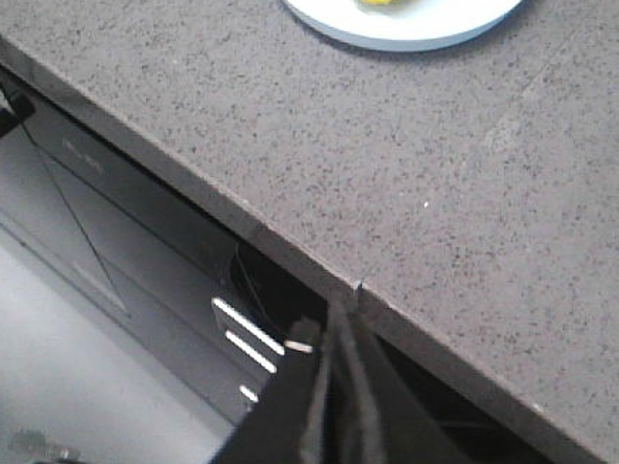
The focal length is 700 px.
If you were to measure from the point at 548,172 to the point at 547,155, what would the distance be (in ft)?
0.037

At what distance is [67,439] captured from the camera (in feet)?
3.691

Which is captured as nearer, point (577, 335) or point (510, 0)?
point (577, 335)

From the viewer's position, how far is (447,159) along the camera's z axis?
1.244ft

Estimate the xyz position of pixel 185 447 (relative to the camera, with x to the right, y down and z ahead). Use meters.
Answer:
(-0.192, 0.332, 1.116)

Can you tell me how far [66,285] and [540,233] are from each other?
3.463 ft

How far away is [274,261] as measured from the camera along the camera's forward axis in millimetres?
412

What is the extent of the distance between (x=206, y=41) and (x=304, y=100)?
77 mm

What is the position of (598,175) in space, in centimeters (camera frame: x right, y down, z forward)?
(15.5, -3.1, 37.3)

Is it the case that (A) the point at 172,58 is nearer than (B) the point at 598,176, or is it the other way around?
(B) the point at 598,176

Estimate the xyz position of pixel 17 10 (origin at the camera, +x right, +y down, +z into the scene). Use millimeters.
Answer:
(-186, -141, 442)

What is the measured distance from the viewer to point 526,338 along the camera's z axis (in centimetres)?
32.9

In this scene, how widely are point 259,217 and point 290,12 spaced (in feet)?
0.501

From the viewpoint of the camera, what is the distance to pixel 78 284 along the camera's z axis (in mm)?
1140

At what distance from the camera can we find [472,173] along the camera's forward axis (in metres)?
0.375

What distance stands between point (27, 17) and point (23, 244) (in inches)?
35.67

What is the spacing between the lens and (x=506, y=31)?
1.399 feet

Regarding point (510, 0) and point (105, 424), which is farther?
point (105, 424)

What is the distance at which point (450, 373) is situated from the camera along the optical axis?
34.3 centimetres

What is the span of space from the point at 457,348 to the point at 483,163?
107 millimetres

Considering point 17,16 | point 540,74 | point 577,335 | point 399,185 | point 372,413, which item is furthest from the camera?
point 17,16

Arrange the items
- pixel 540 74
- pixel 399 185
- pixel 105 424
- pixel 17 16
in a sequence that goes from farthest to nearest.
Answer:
1. pixel 105 424
2. pixel 17 16
3. pixel 540 74
4. pixel 399 185

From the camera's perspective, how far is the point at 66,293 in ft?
4.089
